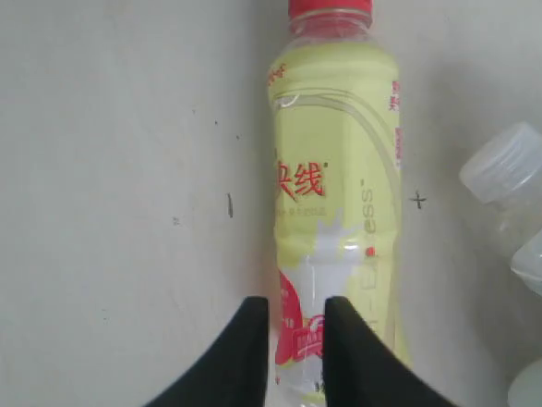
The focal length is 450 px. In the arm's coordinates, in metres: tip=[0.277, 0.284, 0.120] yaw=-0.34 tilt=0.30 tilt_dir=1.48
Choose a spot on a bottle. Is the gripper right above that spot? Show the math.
Bottle: pixel (338, 184)
Where the gripper would land: (308, 268)
Offset right in the picture: about 0.012 m
Offset up in the picture: about 0.038 m
Picture right, in the arm's axes = (cos(yaw), sin(yaw)) = (cos(-0.34), sin(-0.34)) = (0.943, -0.333)
Picture up, in the arm's axes = (-sin(yaw), cos(yaw)) = (0.333, 0.943)
Move = offset right * picture right + offset up * picture up = 0.012 * (0.943, -0.333) + 0.038 * (0.333, 0.943) = (0.024, 0.032) m
Target = tip + move = (0.277, 0.284) + (0.024, 0.032) = (0.301, 0.316) m
Distance to move = sqrt(0.024^2 + 0.032^2) = 0.040 m
Lined up (within 0.02 m)? 0.040 >= 0.02, so no
